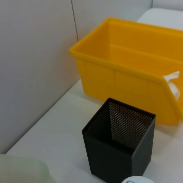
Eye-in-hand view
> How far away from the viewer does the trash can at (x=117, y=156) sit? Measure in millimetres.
291 millimetres
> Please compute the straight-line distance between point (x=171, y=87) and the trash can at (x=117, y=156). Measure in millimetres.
207 millimetres
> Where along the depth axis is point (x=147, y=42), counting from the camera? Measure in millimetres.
482 millimetres
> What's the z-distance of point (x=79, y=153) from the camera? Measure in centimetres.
40.4 centimetres
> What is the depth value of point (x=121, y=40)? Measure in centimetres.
51.6 centimetres
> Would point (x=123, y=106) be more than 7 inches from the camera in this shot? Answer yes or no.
Yes
